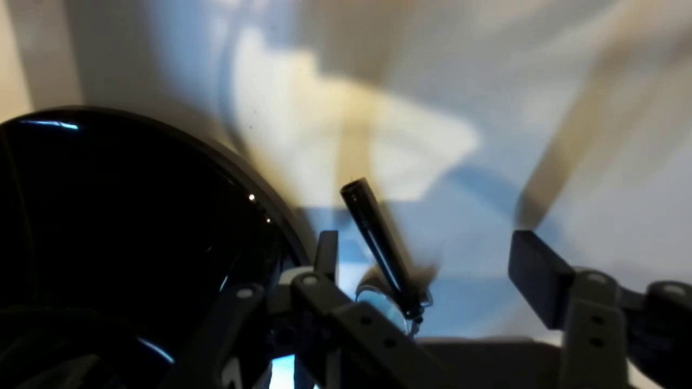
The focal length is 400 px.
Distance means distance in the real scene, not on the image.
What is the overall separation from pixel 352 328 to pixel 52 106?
0.175 metres

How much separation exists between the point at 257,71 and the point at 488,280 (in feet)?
0.469

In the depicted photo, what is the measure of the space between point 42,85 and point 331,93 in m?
0.128

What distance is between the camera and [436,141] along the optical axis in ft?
0.553

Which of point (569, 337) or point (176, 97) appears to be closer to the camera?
point (569, 337)

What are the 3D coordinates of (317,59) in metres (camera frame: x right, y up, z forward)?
(-0.013, 0.055, 0.160)

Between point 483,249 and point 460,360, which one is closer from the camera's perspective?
point 460,360

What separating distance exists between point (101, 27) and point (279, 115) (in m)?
0.080

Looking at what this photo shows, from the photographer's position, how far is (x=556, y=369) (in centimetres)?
8.1

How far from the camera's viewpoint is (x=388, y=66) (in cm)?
15.9

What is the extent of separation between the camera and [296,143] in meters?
0.174

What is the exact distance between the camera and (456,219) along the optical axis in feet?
0.593

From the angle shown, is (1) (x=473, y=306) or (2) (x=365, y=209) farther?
(1) (x=473, y=306)

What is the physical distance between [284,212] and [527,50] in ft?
0.397

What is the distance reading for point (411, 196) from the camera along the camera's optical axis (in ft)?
0.587

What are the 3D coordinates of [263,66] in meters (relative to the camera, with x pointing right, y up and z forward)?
(-0.035, 0.053, 0.164)

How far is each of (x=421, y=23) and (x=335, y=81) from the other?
0.131 feet

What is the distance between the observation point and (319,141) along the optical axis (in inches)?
6.82

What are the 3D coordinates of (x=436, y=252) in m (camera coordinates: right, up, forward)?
(0.042, -0.027, 0.188)

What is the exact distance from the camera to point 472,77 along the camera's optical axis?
0.518 ft

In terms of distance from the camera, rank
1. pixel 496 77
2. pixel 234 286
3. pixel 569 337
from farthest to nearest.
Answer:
pixel 496 77, pixel 234 286, pixel 569 337

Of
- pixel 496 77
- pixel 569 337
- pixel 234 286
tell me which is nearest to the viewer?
pixel 569 337

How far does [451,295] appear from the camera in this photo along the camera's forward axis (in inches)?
7.73
